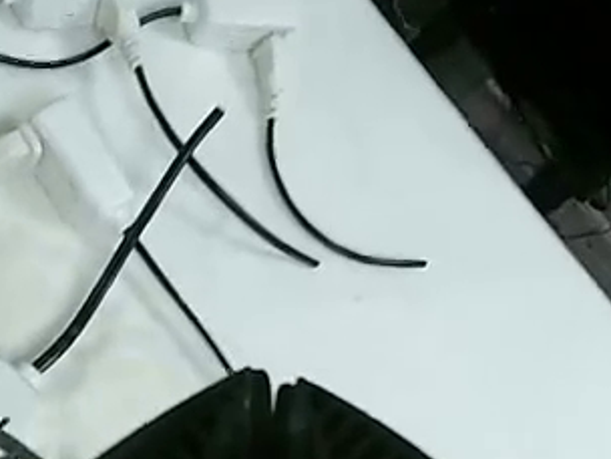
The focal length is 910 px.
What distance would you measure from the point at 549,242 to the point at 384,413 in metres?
0.170

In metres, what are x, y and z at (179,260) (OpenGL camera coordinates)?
(-0.055, -0.014, -0.400)

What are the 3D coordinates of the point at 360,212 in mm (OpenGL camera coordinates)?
(28, 9, -464)

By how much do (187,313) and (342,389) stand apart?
0.080m

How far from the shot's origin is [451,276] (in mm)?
473

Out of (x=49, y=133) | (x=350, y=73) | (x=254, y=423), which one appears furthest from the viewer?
(x=350, y=73)

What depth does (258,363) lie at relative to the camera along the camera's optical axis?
39.4 centimetres

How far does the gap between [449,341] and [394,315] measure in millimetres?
32

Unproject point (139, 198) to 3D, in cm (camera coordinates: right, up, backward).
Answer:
(-7.3, 1.4, -40.5)

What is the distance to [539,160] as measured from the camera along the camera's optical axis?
177.1cm

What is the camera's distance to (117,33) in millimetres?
425

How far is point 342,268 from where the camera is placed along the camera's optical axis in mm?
442

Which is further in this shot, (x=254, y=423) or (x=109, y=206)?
(x=109, y=206)

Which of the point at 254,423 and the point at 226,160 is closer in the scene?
the point at 254,423

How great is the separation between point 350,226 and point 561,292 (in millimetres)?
136

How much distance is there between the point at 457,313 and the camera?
1.522 feet

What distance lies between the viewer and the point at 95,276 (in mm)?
378

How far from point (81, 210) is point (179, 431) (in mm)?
272

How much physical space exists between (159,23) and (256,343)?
17.1 cm

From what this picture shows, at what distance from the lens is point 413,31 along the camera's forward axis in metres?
1.827

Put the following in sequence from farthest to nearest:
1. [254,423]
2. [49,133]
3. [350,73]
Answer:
[350,73], [49,133], [254,423]

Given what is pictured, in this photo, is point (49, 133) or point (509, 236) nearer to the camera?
point (49, 133)

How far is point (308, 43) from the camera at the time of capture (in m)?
0.504
